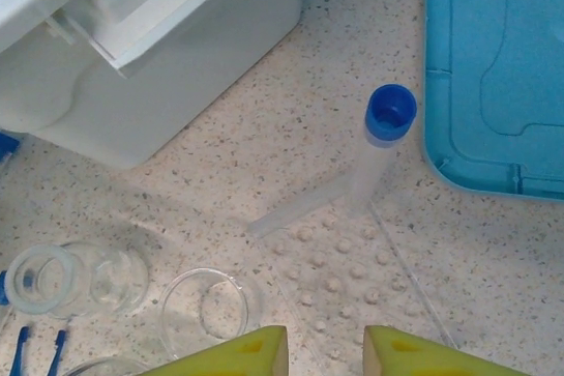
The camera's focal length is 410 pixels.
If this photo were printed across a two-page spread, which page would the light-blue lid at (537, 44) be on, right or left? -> right
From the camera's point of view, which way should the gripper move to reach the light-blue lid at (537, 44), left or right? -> right
